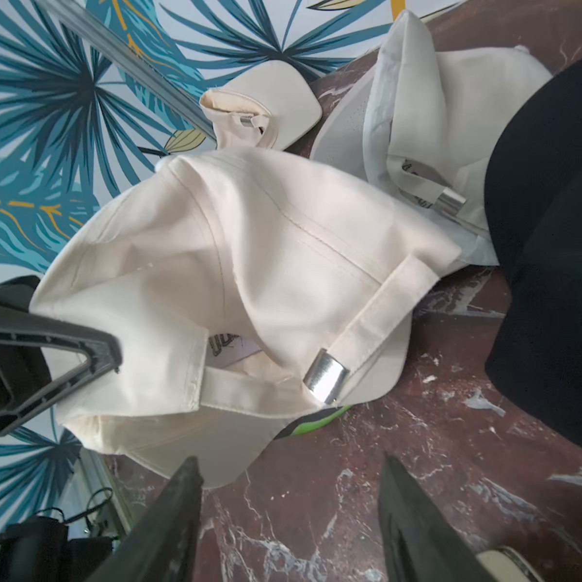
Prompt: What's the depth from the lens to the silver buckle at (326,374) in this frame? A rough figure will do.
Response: 0.17 meters.

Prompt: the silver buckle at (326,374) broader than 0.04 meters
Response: No.

